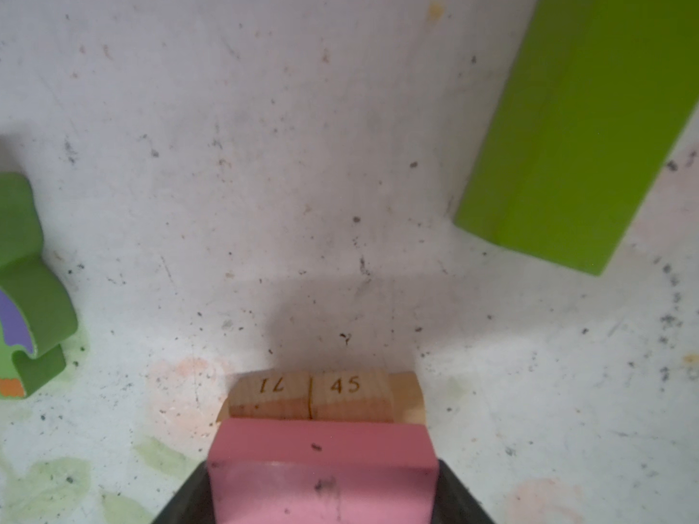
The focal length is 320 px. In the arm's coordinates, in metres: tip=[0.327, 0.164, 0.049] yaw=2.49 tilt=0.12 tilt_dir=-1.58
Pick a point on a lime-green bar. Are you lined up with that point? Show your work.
Lime-green bar: at (593, 123)
Where the gripper would land: (318, 479)
Gap right in the picture ≈ 0.059 m
Gap up in the picture ≈ 0.088 m
Picture right, in the arm's axes = (cos(yaw), sin(yaw)) = (cos(2.49), sin(2.49)) = (-0.795, 0.606)
Picture up, in the arm's axes = (-sin(yaw), cos(yaw)) = (-0.606, -0.795)
Move = gap right × picture right + gap up × picture up = 0.059 × (-0.795, 0.606) + 0.088 × (-0.606, -0.795) = (-0.100, -0.034) m
New position = tip + move = (0.327, 0.164) + (-0.100, -0.034) = (0.227, 0.130) m
Distance to move = √((-0.100)² + (-0.034)²) = 0.106 m
Lined up (within 0.02 m)? 0.106 ≥ 0.02, so no
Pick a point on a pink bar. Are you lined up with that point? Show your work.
Pink bar: at (322, 453)
Where the gripper would land: (318, 479)
Gap right in the picture ≈ 0.002 m
Gap up in the picture ≈ 0.014 m
Picture right, in the arm's axes = (cos(yaw), sin(yaw)) = (cos(2.49), sin(2.49)) = (-0.795, 0.606)
Picture up, in the arm's axes = (-sin(yaw), cos(yaw)) = (-0.606, -0.795)
Move = gap right × picture right + gap up × picture up = 0.002 × (-0.795, 0.606) + 0.014 × (-0.606, -0.795) = (-0.010, -0.010) m
New position = tip + move = (0.327, 0.164) + (-0.010, -0.010) = (0.317, 0.154) m
Distance to move = √((-0.010)² + (-0.010)²) = 0.014 m
Lined up (within 0.02 m)? 0.014 < 0.02, so yes
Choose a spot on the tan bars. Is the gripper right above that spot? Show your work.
Tan bars: at (312, 395)
Where the gripper would land: (318, 479)
Gap right in the picture ≈ -0.002 m
Gap up in the picture ≈ 0.019 m
Picture right, in the arm's axes = (cos(yaw), sin(yaw)) = (cos(2.49), sin(2.49)) = (-0.795, 0.606)
Picture up, in the arm's axes = (-sin(yaw), cos(yaw)) = (-0.606, -0.795)
Move = gap right × picture right + gap up × picture up = -0.002 × (-0.795, 0.606) + 0.019 × (-0.606, -0.795) = (-0.010, -0.016) m
New position = tip + move = (0.327, 0.164) + (-0.010, -0.016) = (0.317, 0.148) m
Distance to move = √((-0.010)² + (-0.016)²) = 0.019 m
Lined up (within 0.02 m)? 0.019 < 0.02, so yes
